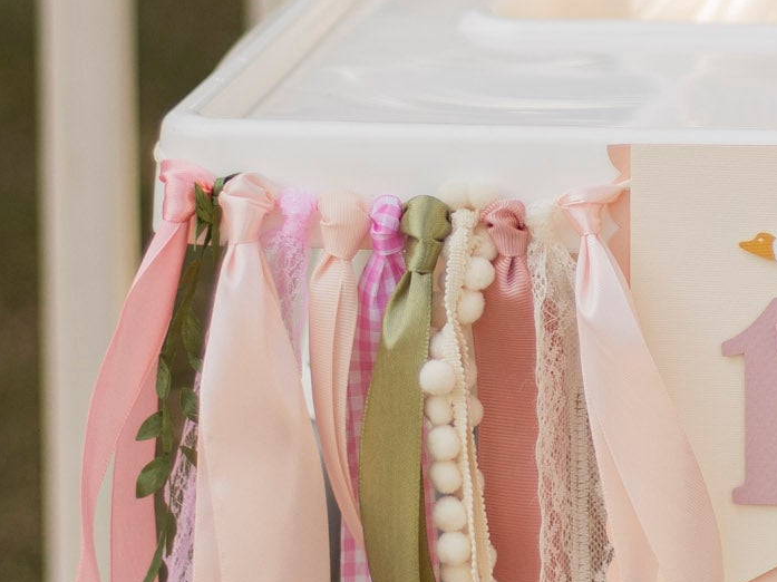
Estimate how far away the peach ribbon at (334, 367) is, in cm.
319.4
